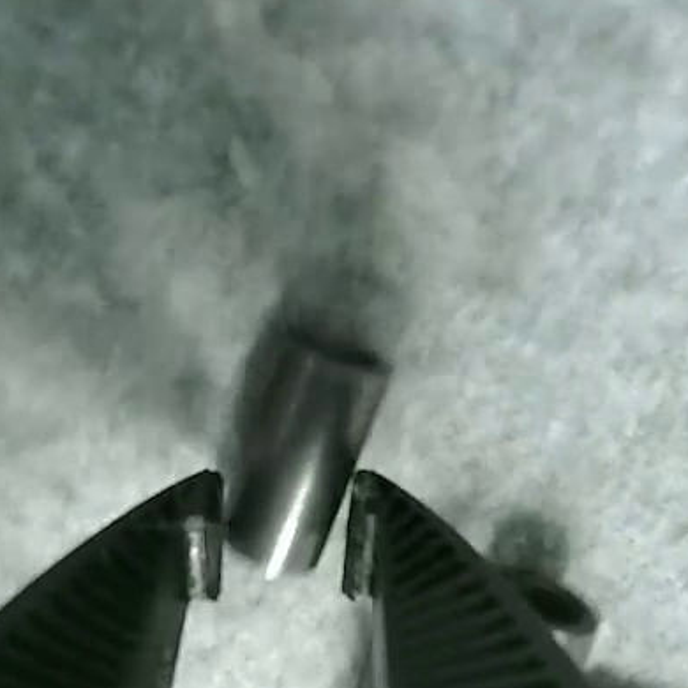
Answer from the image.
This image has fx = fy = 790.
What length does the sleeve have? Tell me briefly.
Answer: Estimated 3.8 centimeters.
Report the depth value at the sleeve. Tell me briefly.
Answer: Approximately 12.0 centimeters.
